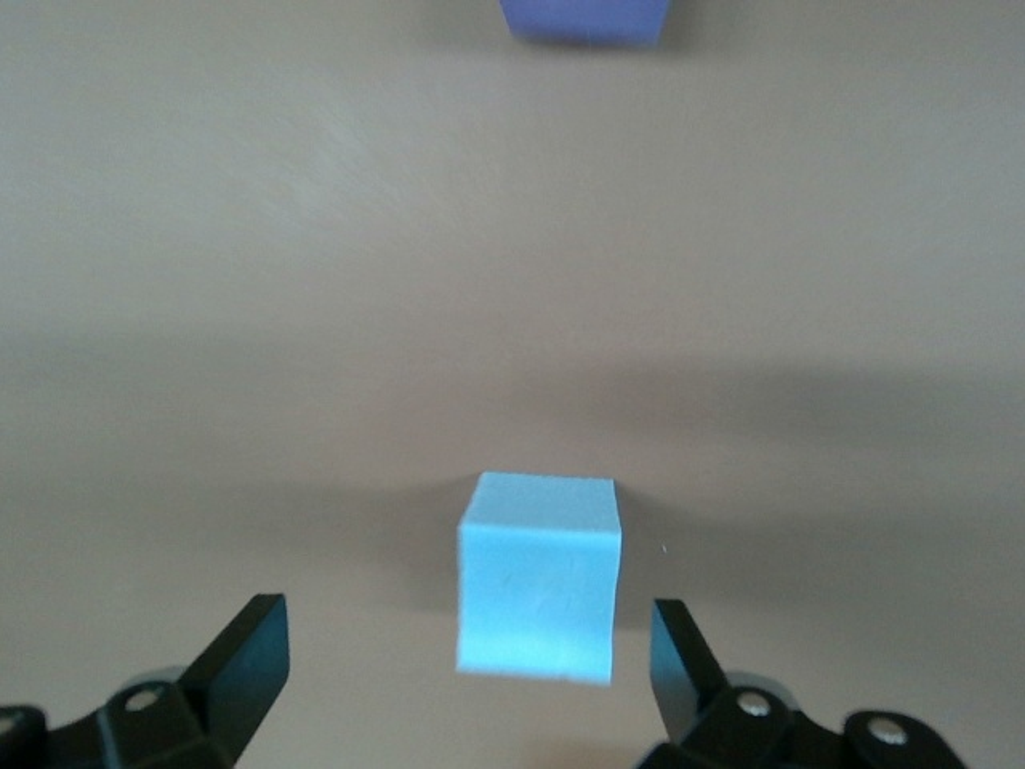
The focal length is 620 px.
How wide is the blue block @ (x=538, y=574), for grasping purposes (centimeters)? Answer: Approximately 5.7 centimeters.
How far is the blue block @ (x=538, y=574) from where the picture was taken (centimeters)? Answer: I'd say 22.0 centimeters.
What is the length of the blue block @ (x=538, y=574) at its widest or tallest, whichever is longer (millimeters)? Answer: 81 millimeters end to end.
